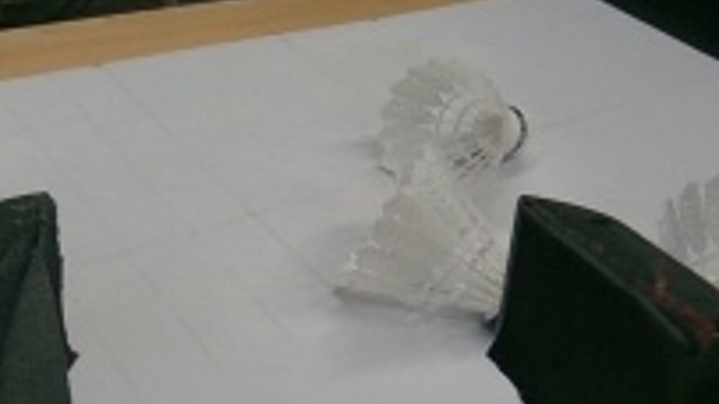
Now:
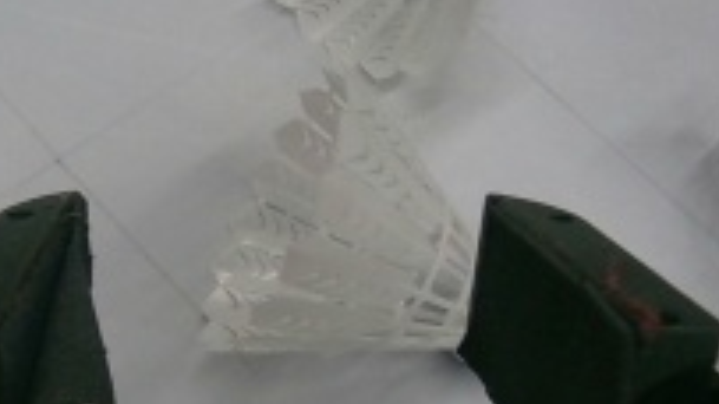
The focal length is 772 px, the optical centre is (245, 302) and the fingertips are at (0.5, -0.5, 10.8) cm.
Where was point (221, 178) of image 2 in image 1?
[348, 235]
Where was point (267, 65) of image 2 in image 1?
[376, 193]
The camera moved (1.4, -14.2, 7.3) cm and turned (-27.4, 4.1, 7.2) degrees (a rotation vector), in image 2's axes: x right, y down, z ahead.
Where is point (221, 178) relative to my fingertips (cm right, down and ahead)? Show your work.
Same point in image 1: (348, 235)
Lens distortion: small
With the camera's turn undone = (348, 235) rotated by (27.4, -4.1, -7.2) degrees = (268, -196)
Disparity in y = -196 − 178 = -374 px
Pixels from centre = -196 − 302 = -498 px
Depth = (focal length × move down − pixels from centre × move ahead) / disparity = (772 × (-14.2) − (-498) × 7.3) / (-374) = (-10962.4 − (-3635.4)) / (-374) = -7327 / (-374) = 19.6 cm
Right of the camera = (x − centre x) × depth / focal length = (221 − 245) × 19.6 / 772 = -0.6 cm
Down from the camera = (y − centre y) × depth / focal length = (178 − 302) × 19.6 / 772 = -3.1 cm
Offset = (right, down, depth) − fingertips = (-0.6, -3.1, 19.6) − (0.5, -0.5, 10.8) = (-1.1, -2.6, 8.8) cm
Between the fingers? no
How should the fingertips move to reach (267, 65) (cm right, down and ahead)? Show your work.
Same point in image 1: (376, 193)
Lens distortion: small
With the camera's turn undone = (376, 193) rotated by (27.4, -4.1, -7.2) degrees = (297, -260)
Disparity in y = -260 − 65 = -325 px
Pixels from centre = -260 − 302 = -562 px
Depth = (focal length × move down − pixels from centre × move ahead) / disparity = (772 × (-14.2) − (-562) × 7.3) / (-325) = (-10962.4 − (-4102.6)) / (-325) = -6859.8 / (-325) = 21.1 cm
Right of the camera = (x − centre x) × depth / focal length = (267 − 245) × 21.1 / 772 = 0.6 cm
Down from the camera = (y − centre y) × depth / focal length = (65 − 302) × 21.1 / 772 = -6.5 cm
Offset = (right, down, depth) − fingertips = (0.6, -6.5, 21.1) − (0.5, -0.5, 10.8) = (0.1, -6.0, 10.3) cm
Between the fingers? no
